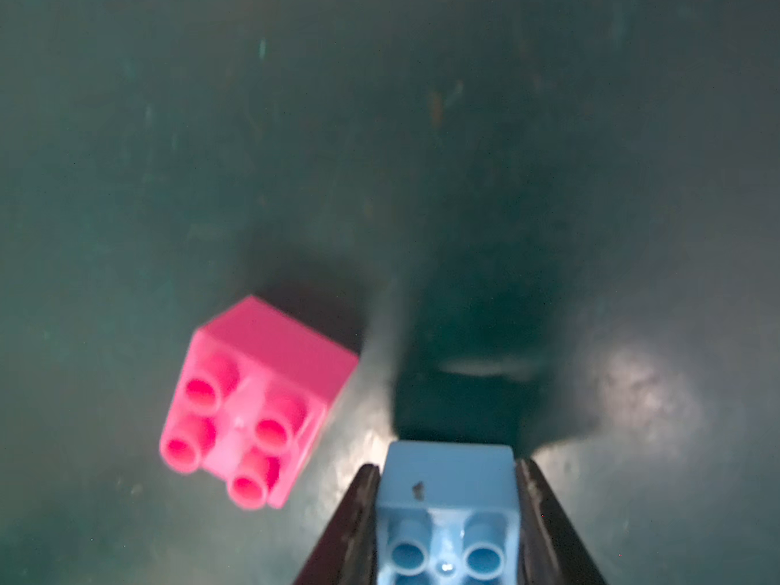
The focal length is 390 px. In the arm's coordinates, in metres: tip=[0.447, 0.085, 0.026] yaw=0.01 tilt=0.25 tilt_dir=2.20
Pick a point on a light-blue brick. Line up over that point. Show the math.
Light-blue brick: at (449, 510)
Spot straight below the gripper: (433, 490)
Error right in the picture ≈ 0.005 m
Error up in the picture ≈ 0.009 m, ignoring height (the point only appears below the landing spot because of the viewpoint)
Picture right, in the arm's axes = (cos(yaw), sin(yaw)) = (cos(0.01), sin(0.01)) = (1.000, 0.010)
Picture up, in the arm's axes = (-sin(yaw), cos(yaw)) = (-0.010, 1.000)
Move = error right · picture right + error up · picture up = 0.005 · (1.000, 0.010) + 0.009 · (-0.010, 1.000) = (0.005, 0.009) m
Target = tip + move = (0.447, 0.085) + (0.005, 0.009) = (0.452, 0.094) m
Distance to move = √(0.005² + 0.009²) = 0.010 m
Lined up already (within 0.02 m)? 0.010 < 0.02, so yes
